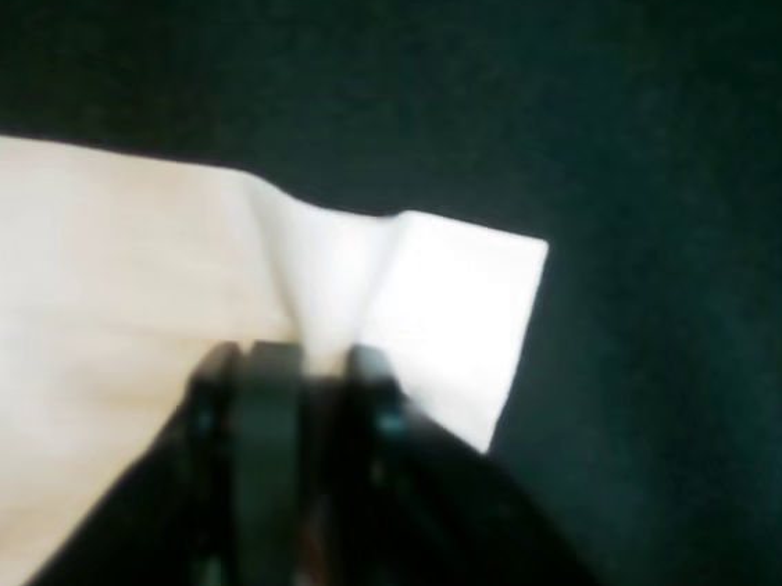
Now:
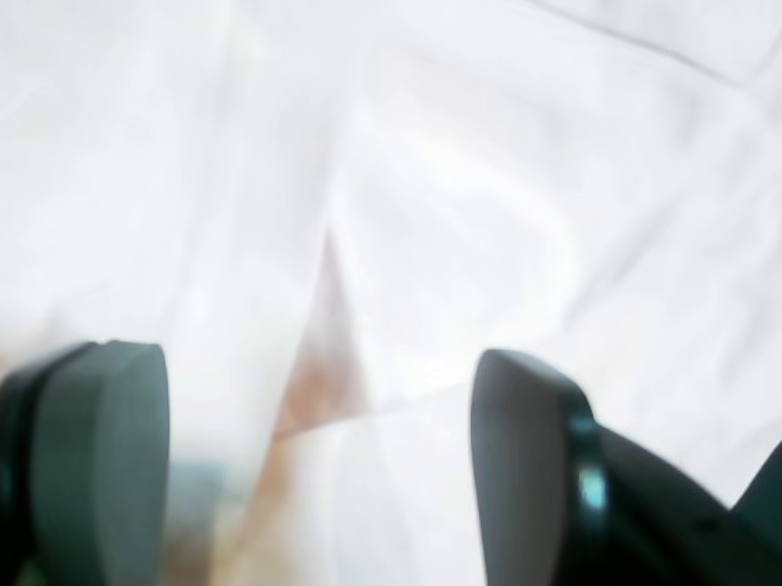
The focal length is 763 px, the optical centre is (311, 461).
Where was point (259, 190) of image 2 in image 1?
out of view
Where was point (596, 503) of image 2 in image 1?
on the gripper
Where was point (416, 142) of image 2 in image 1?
out of view
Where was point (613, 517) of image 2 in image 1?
on the gripper
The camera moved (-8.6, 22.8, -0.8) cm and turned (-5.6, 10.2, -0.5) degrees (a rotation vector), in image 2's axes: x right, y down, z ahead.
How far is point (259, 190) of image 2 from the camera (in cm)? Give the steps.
Same point in image 1: out of view, so can't triangulate
Depth by eye ≈ 15.0 cm
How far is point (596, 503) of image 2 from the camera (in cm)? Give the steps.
Same point in image 1: it moves with the camera, so can't triangulate
Depth by eye ≈ 8.2 cm
